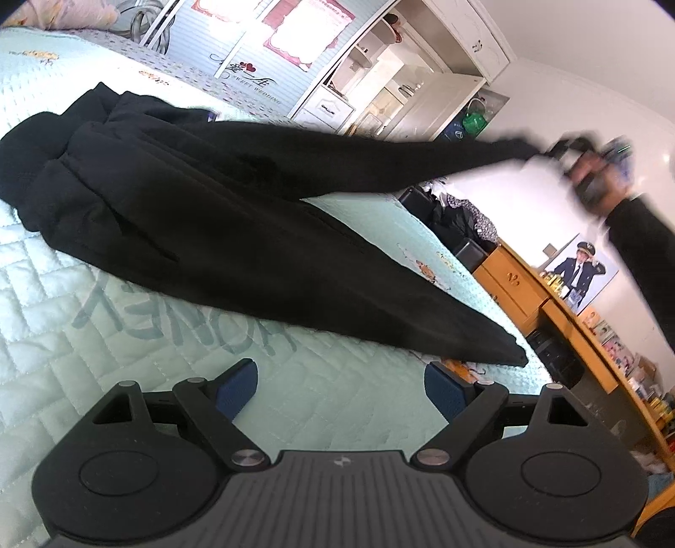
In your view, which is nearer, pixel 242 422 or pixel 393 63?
pixel 242 422

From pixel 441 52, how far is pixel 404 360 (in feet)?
12.020

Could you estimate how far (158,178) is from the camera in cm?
15.8

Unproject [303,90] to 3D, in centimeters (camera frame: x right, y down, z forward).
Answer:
(-30.0, -162.1, 216.1)

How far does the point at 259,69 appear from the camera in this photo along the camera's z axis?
75.64 inches

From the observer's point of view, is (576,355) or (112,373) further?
(576,355)

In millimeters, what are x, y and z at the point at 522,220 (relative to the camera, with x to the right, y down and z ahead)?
(1366, -535, 2054)

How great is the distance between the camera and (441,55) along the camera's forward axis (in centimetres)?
265.3

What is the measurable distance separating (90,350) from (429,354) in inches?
11.69

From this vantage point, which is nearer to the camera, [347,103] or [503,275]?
[503,275]

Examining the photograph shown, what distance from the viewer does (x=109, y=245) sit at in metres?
0.129

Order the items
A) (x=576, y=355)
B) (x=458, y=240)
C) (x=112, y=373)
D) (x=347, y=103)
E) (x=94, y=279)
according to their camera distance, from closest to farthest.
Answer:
1. (x=112, y=373)
2. (x=94, y=279)
3. (x=576, y=355)
4. (x=458, y=240)
5. (x=347, y=103)

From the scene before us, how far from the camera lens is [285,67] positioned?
6.468 feet

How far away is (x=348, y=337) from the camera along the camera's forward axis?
247mm

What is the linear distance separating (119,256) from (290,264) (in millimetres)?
111

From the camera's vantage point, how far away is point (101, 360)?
10.1cm

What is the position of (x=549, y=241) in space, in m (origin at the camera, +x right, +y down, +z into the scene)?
(1.467, -0.352, 1.852)

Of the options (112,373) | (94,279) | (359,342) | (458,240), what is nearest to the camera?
(112,373)

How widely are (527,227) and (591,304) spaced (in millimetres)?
776

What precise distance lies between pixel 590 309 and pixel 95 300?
2148 millimetres

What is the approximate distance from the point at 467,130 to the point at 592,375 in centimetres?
250.4

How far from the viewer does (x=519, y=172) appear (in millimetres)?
2146

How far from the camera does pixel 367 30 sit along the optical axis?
191.7cm
